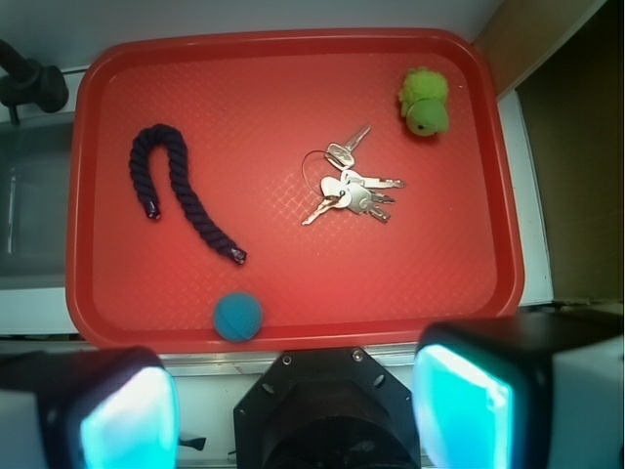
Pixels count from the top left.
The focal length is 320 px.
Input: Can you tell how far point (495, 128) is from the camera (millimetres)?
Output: It's roughly 317 millimetres from the lens.
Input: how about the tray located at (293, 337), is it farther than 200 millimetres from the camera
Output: Yep.
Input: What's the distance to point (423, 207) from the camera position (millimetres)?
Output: That's 321 millimetres.
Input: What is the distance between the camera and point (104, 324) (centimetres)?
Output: That's 30.1 centimetres.
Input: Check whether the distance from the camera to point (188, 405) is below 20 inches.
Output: Yep.
